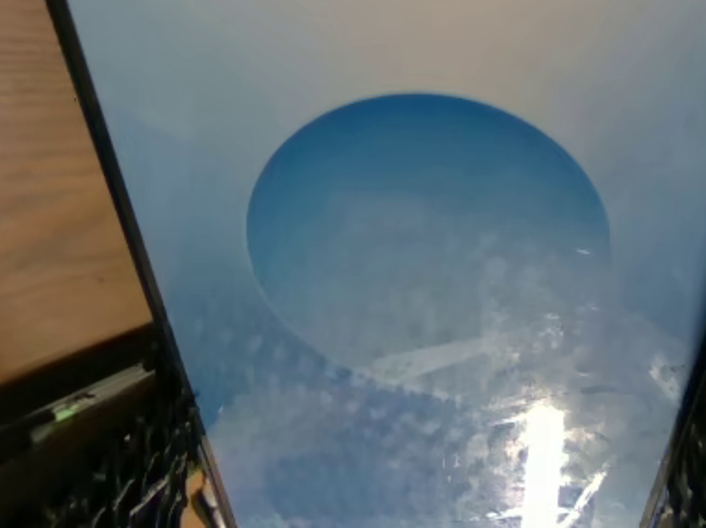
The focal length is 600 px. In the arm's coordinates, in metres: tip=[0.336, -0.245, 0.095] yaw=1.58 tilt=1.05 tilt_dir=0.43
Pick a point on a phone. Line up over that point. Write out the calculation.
Phone: at (445, 71)
Spot straight below the gripper: (430, 408)
Offset right in the picture: about 0.024 m
Offset up in the picture: about 0.042 m
Picture right, in the arm's axes = (cos(yaw), sin(yaw)) = (cos(1.58), sin(1.58)) = (-0.009, 1.000)
Picture up, in the arm's axes = (-sin(yaw), cos(yaw)) = (-1.000, -0.009)
Move = offset right * picture right + offset up * picture up = 0.024 * (-0.009, 1.000) + 0.042 * (-1.000, -0.009) = (-0.042, 0.024) m
New position = tip + move = (0.336, -0.245) + (-0.042, 0.024) = (0.294, -0.221) m
Length of the move = sqrt((-0.042)^2 + 0.024^2) = 0.048 m
Lined up to begin with (within 0.02 m)? 0.048 >= 0.02, so no
